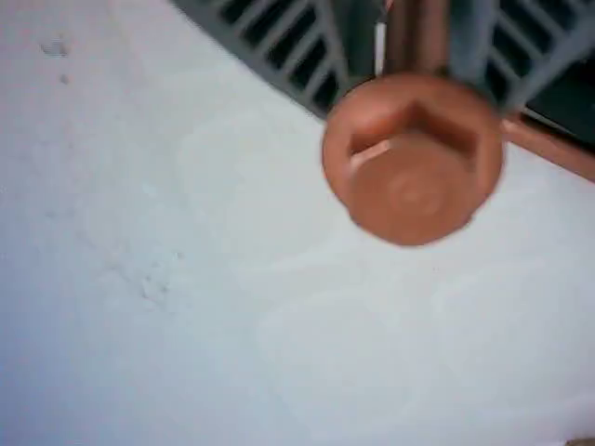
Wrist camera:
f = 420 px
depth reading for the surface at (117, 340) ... 9.6in.
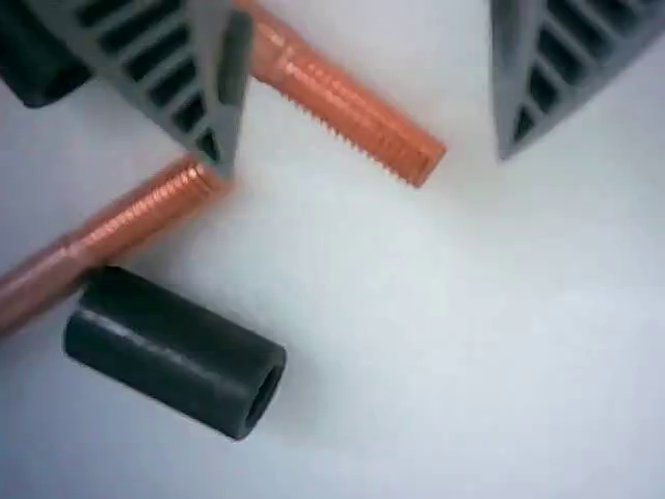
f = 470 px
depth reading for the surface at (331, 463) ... 6.1in.
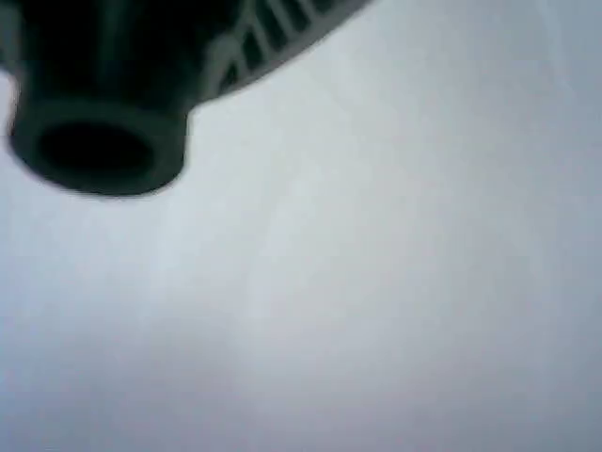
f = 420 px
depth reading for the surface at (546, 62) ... 6.1in.
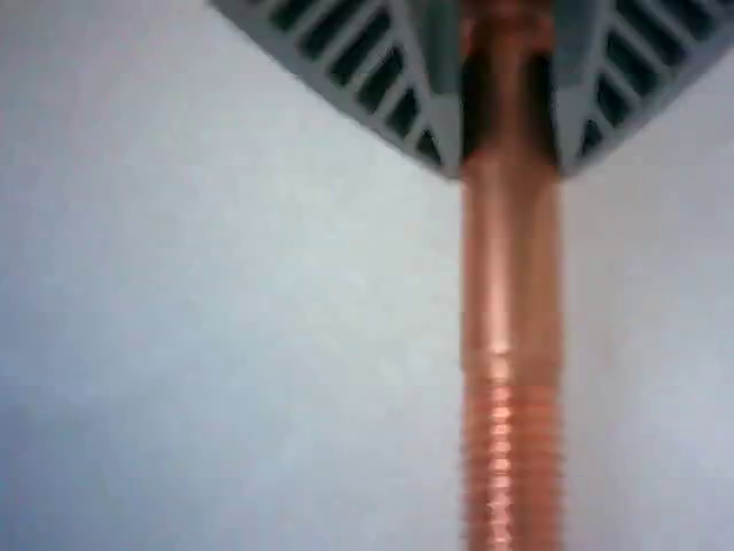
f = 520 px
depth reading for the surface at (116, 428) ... 6.8in.
